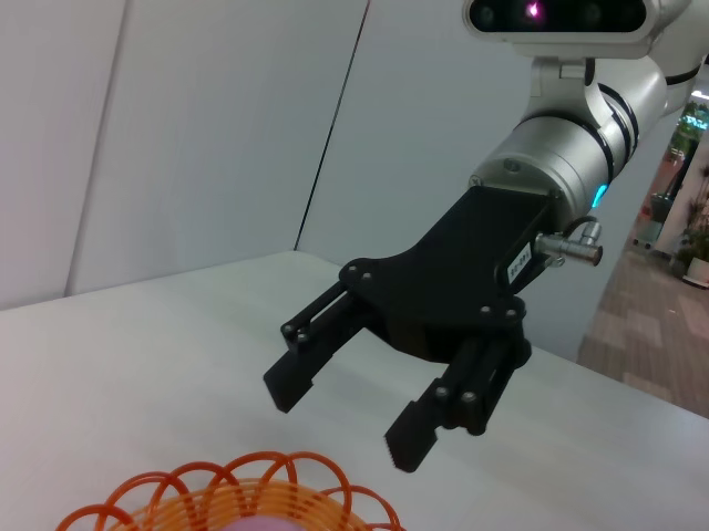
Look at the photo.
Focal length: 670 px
The point at (678,382) appears at a camera distance of 264cm.
The estimated depth of the point at (666,377) from the camera is 266cm.
The point at (671,486) and the point at (172,18) sit about 55cm from each other.
